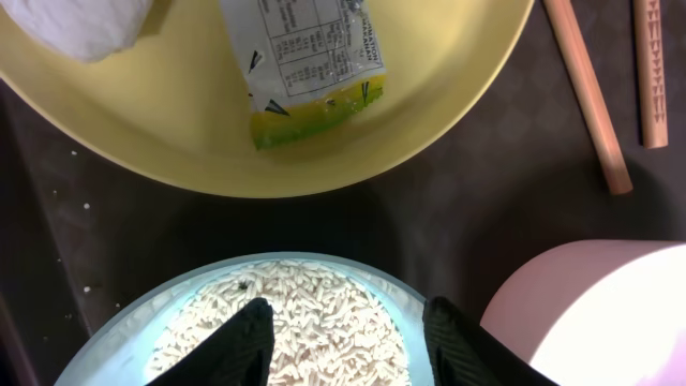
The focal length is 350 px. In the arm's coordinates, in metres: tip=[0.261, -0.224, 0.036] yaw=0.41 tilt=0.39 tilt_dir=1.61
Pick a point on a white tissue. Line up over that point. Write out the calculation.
White tissue: pixel (89, 28)
Going straight down, the gripper lands at: (329, 276)
Offset right in the picture ≈ -0.073 m
Offset up in the picture ≈ 0.081 m
Picture right, in the arm's axes = (cos(yaw), sin(yaw)) = (cos(0.41), sin(0.41)) = (0.917, 0.399)
Picture up, in the arm's axes = (-sin(yaw), cos(yaw)) = (-0.399, 0.917)
Move = offset right * picture right + offset up * picture up = -0.073 * (0.917, 0.399) + 0.081 * (-0.399, 0.917) = (-0.099, 0.045) m
Target = tip + move = (0.261, -0.224) + (-0.099, 0.045) = (0.162, -0.179) m
Length of the move = sqrt((-0.099)^2 + 0.045^2) = 0.109 m
Already lined up (within 0.02 m)? 0.109 >= 0.02, so no
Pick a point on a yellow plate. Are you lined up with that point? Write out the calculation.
Yellow plate: pixel (151, 105)
Going straight down, the gripper lands at: (329, 276)
Offset right in the picture ≈ -0.061 m
Offset up in the picture ≈ 0.061 m
Picture right, in the arm's axes = (cos(yaw), sin(yaw)) = (cos(0.41), sin(0.41)) = (0.917, 0.399)
Picture up, in the arm's axes = (-sin(yaw), cos(yaw)) = (-0.399, 0.917)
Move = offset right * picture right + offset up * picture up = -0.061 * (0.917, 0.399) + 0.061 * (-0.399, 0.917) = (-0.080, 0.032) m
Target = tip + move = (0.261, -0.224) + (-0.080, 0.032) = (0.181, -0.192) m
Length of the move = sqrt((-0.080)^2 + 0.032^2) = 0.086 m
Lined up (within 0.02 m)? 0.086 >= 0.02, so no
